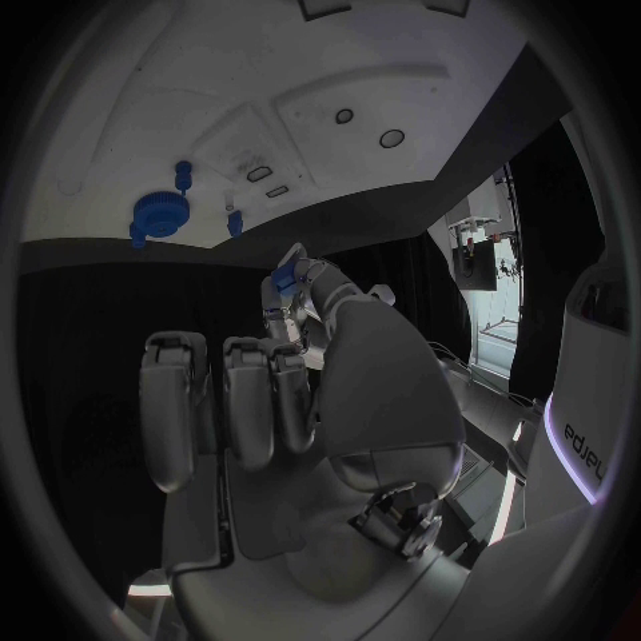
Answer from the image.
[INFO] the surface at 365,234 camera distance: 0.471 meters
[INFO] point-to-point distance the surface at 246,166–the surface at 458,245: 1.900 meters
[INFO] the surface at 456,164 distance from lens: 0.155 meters
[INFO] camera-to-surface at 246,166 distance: 0.124 meters
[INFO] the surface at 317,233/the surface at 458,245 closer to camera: the surface at 317,233
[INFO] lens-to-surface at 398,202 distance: 0.275 meters
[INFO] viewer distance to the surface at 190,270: 0.630 meters
